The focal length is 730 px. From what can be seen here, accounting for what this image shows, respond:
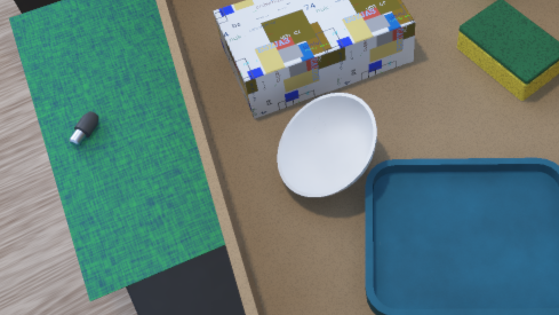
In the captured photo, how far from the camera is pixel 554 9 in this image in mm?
731

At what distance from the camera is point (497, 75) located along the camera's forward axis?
2.233ft

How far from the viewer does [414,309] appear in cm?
56.2

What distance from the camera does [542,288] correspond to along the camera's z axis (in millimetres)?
570

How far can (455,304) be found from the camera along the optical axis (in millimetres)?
573

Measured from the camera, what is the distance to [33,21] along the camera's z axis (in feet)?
2.649

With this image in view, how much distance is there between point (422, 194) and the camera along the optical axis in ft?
2.068

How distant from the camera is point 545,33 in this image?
67.4 cm
